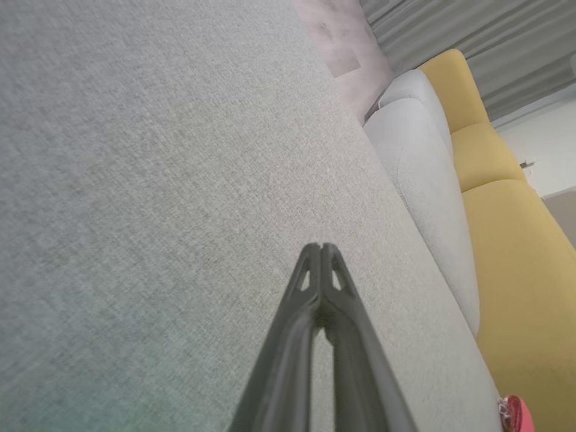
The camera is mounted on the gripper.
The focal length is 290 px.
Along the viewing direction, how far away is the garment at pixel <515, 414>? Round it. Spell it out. forty-three centimetres
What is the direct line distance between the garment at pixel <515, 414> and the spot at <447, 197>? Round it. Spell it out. fifty-seven centimetres
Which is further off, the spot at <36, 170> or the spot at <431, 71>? the spot at <431, 71>
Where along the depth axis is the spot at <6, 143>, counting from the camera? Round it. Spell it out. ten centimetres
